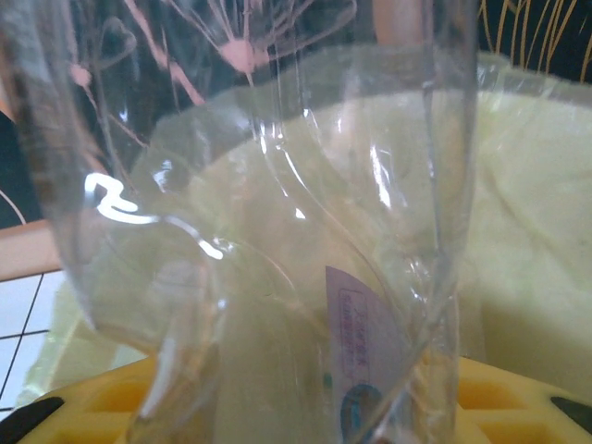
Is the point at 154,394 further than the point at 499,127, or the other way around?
the point at 499,127

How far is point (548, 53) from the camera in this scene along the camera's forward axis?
33.4 centimetres

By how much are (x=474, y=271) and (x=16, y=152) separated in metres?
0.453

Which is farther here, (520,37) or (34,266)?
(34,266)

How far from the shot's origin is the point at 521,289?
0.746 feet

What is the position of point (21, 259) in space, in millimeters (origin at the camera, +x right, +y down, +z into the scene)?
(-422, 52, 557)

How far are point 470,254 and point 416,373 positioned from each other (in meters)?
0.193

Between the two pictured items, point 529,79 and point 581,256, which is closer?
point 529,79

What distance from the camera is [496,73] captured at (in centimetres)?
15.5

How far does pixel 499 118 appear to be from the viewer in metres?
0.158

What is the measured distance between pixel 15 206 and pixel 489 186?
1.726 feet

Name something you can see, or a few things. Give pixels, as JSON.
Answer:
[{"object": "clear crushed plastic bottle", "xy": [278, 232]}]

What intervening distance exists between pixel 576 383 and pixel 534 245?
0.087 m

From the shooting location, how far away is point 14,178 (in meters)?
0.415

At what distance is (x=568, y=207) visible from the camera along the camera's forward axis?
0.169 meters

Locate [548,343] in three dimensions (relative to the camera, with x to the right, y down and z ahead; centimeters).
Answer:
(15.8, 7.4, 22.7)

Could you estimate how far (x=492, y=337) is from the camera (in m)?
0.260

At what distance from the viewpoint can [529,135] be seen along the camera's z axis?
0.512 feet
